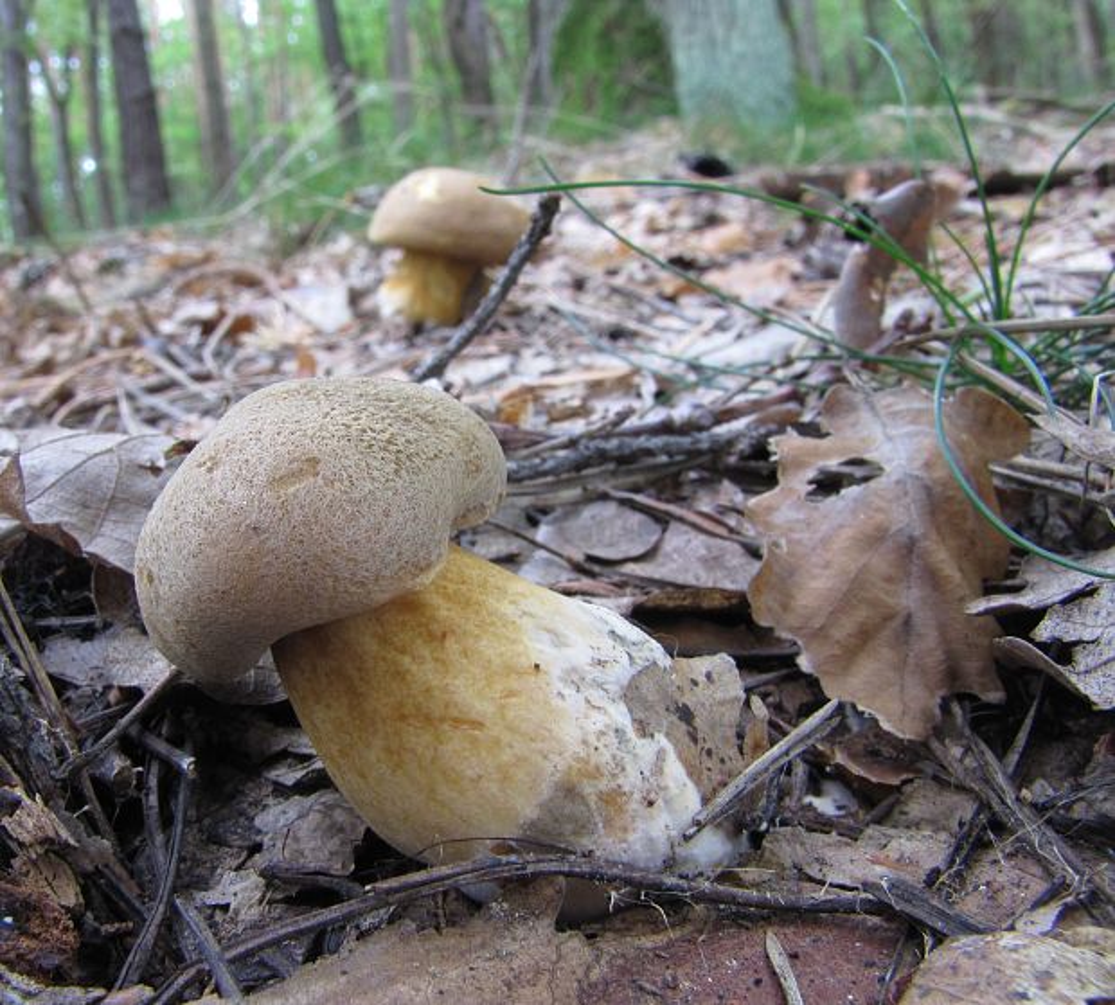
the dead leaf fragment at <885, 552> width: 6.3 centimeters
the tan mushroom cap at <308, 515> longest dimension: 5.8 centimeters
